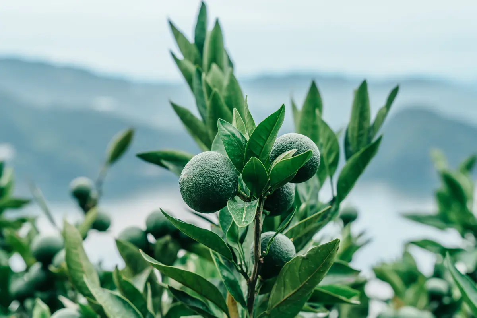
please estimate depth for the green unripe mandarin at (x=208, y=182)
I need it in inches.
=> 19.8 in
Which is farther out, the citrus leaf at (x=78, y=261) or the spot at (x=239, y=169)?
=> the citrus leaf at (x=78, y=261)
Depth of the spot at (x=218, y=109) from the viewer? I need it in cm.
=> 63.1 cm
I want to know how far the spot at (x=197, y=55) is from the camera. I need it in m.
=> 0.742 m
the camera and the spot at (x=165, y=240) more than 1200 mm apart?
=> no
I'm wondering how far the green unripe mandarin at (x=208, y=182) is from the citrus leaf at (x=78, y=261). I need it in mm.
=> 233 mm
